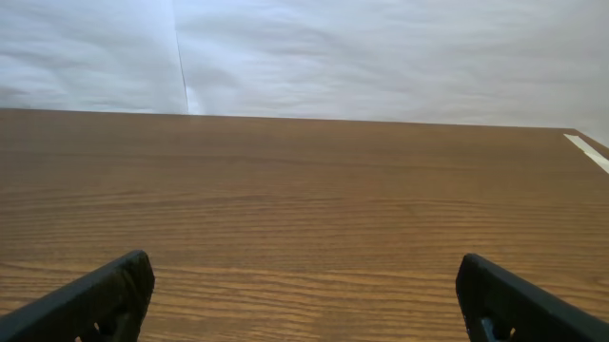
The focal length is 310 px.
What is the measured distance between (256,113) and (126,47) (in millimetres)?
265

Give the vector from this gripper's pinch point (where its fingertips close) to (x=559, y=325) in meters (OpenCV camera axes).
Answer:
(0.051, 0.000, -0.037)

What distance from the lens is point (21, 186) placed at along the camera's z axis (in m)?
0.415

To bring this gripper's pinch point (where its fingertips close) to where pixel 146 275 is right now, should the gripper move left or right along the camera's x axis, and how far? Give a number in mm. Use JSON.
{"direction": "left", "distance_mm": 48}

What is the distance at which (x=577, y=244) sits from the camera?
36.7cm

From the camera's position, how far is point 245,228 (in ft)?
1.201

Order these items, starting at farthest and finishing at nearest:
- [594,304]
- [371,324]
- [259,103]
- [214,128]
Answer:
[259,103] > [214,128] > [594,304] > [371,324]

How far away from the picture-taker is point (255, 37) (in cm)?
55.8

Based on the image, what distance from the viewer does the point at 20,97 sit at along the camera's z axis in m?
0.627

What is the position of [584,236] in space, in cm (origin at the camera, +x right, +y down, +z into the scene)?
(34.7, 7.6, 38.1)

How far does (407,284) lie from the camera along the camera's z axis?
30.8cm

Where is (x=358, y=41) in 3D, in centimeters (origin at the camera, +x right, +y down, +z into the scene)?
(10.0, -24.1, 56.1)

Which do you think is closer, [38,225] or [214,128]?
[38,225]

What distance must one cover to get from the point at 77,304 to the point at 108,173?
1.460 feet

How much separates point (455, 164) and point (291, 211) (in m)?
0.298

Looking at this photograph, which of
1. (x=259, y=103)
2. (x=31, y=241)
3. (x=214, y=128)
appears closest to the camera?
(x=31, y=241)

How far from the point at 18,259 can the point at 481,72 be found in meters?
0.744

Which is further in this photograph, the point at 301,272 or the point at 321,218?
the point at 321,218

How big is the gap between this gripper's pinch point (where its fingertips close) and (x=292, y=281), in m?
0.218

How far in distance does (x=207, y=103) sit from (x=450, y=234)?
0.497m

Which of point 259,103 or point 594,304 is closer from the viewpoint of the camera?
point 594,304

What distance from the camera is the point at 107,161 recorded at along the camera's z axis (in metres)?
0.479

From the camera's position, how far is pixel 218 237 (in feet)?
1.150

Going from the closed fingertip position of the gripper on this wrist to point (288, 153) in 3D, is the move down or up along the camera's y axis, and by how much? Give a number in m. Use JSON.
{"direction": "up", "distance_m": 0.065}

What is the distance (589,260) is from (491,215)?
0.341ft

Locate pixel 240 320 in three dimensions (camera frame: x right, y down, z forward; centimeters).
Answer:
(-5.4, 12.6, 26.6)

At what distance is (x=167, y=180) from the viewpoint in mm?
442
